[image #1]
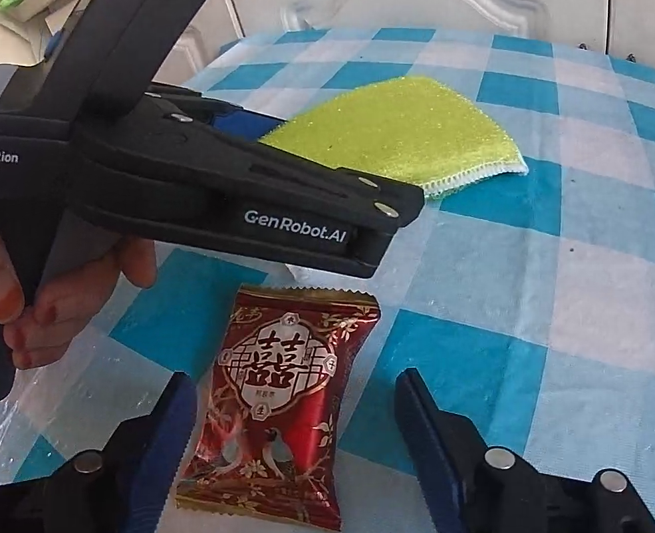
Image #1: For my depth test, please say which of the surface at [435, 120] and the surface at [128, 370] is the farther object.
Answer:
The surface at [435, 120].
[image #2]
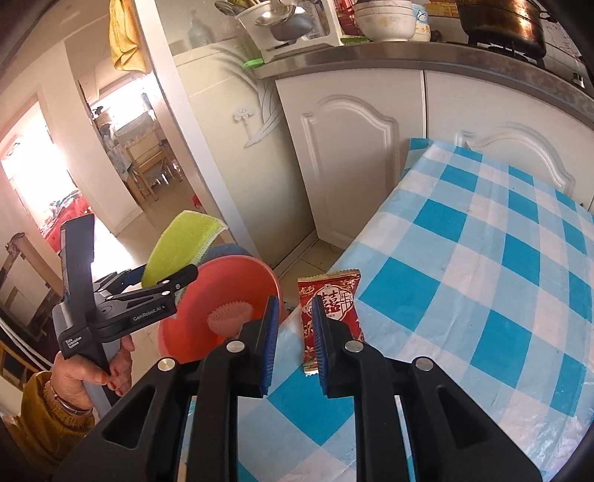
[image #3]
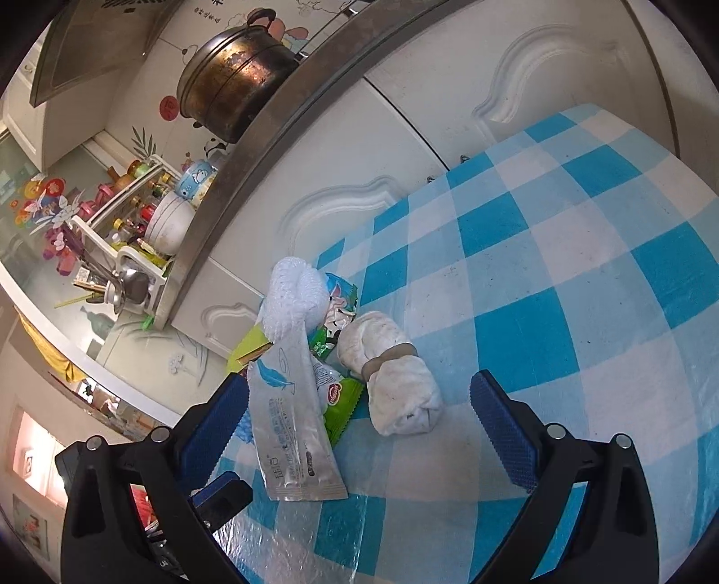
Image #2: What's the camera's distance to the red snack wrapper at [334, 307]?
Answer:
6 inches.
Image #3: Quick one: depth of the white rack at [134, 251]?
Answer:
19 inches.
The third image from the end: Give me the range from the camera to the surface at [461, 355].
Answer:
5 inches.
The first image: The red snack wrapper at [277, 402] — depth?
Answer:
4 inches.
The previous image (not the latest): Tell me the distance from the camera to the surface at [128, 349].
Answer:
7 inches.
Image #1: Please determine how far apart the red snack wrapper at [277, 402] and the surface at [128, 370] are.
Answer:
3 inches.
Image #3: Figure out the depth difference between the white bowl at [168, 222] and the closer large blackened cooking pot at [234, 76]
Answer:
4 inches.
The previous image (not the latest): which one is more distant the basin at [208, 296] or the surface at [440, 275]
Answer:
The basin at [208, 296].
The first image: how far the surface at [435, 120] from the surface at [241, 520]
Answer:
7 inches.
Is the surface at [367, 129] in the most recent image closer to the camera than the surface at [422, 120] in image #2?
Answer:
Yes.
